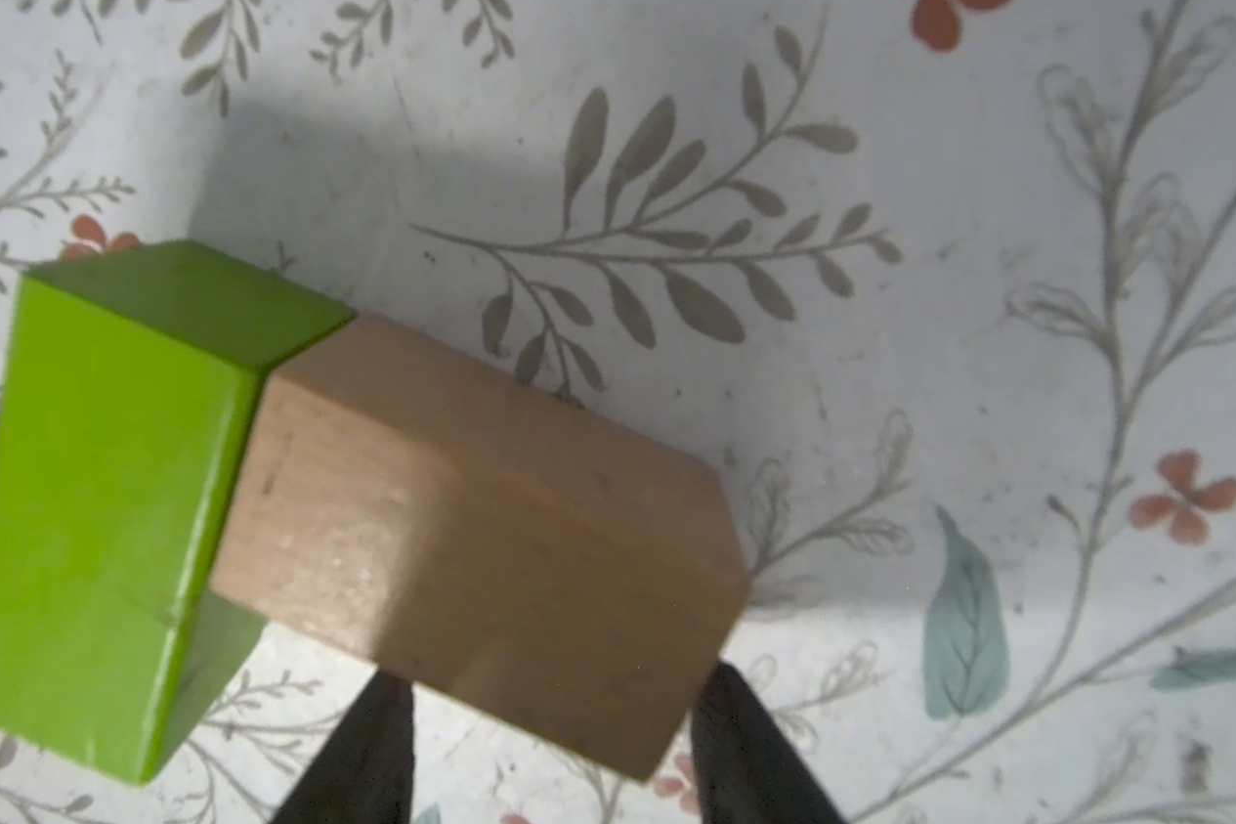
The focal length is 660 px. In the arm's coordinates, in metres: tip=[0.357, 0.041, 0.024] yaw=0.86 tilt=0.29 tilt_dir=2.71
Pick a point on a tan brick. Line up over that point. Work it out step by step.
Tan brick: pixel (464, 545)
Spot straight below the gripper: (574, 632)
Error right in the image ≈ -0.011 m
Error up in the image ≈ 0.030 m
Image right, in the arm's axes = (cos(yaw), sin(yaw)) = (cos(0.86), sin(0.86)) = (0.652, 0.758)
Image up, in the arm's axes = (-sin(yaw), cos(yaw)) = (-0.758, 0.652)
Move = error right × image right + error up × image up = -0.011 × (0.652, 0.758) + 0.030 × (-0.758, 0.652) = (-0.030, 0.011) m
Target = tip + move = (0.357, 0.041) + (-0.030, 0.011) = (0.327, 0.052) m
Distance to move = √((-0.030)² + 0.011²) = 0.032 m
Lined up to begin with (within 0.02 m)? 0.032 ≥ 0.02, so no
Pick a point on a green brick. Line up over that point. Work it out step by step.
Green brick: pixel (109, 505)
Spot straight below the gripper: (574, 632)
Error right in the image ≈ -0.054 m
Error up in the image ≈ 0.032 m
Image right, in the arm's axes = (cos(yaw), sin(yaw)) = (cos(0.86), sin(0.86)) = (0.652, 0.758)
Image up, in the arm's axes = (-sin(yaw), cos(yaw)) = (-0.758, 0.652)
Move = error right × image right + error up × image up = -0.054 × (0.652, 0.758) + 0.032 × (-0.758, 0.652) = (-0.059, -0.020) m
Target = tip + move = (0.357, 0.041) + (-0.059, -0.020) = (0.298, 0.021) m
Distance to move = √((-0.059)² + (-0.020)²) = 0.062 m
Lined up to begin with (within 0.02 m)? 0.062 ≥ 0.02, so no
